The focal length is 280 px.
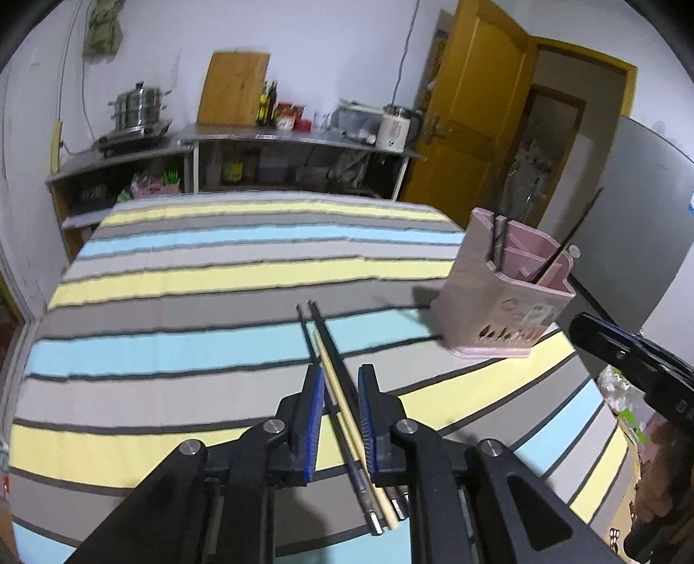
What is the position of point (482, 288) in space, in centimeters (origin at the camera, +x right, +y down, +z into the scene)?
(13.5, 0.5, 25.1)

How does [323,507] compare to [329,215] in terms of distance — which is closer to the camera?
[323,507]

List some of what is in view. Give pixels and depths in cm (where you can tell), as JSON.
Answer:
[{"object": "cutting board", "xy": [234, 88], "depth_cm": 107.4}, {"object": "striped cloth", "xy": [212, 275], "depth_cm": 30.2}, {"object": "steamer pot", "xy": [138, 108]}, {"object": "pink divided utensil holder", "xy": [504, 297], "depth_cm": 24.0}, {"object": "yellow door", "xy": [473, 104], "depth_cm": 127.5}]

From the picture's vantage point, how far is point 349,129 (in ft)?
4.43

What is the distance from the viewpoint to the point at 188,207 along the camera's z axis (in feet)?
1.41

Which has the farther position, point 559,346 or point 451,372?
point 559,346

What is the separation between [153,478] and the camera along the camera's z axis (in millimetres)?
44

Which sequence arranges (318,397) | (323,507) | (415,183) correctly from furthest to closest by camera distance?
1. (415,183)
2. (323,507)
3. (318,397)

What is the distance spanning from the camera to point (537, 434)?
211 mm

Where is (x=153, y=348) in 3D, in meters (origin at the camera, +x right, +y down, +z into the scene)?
(-0.180, 0.059, 0.206)

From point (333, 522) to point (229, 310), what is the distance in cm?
22.0

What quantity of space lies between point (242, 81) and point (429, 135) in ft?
3.41

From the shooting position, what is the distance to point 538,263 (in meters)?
0.27

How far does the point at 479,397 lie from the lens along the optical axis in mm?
243

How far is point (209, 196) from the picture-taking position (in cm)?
47.7

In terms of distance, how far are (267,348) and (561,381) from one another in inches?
15.10

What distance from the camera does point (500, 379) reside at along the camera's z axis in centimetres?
26.8

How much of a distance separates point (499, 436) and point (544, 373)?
0.14m
